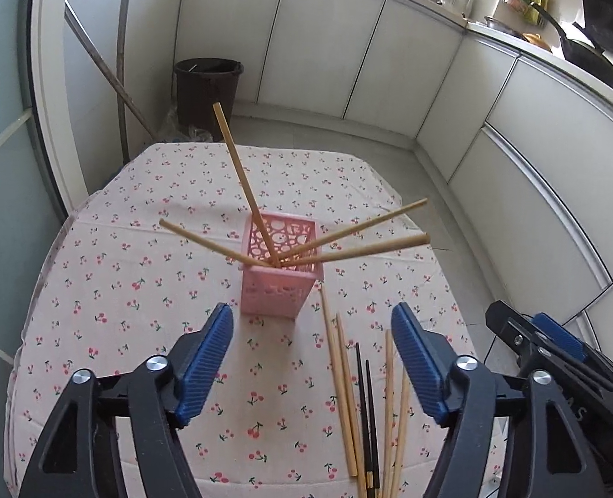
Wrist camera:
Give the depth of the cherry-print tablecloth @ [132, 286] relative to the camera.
29.7cm
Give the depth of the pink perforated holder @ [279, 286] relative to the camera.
27.2cm
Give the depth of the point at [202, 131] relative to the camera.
87.8cm
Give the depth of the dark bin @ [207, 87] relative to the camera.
77.5cm
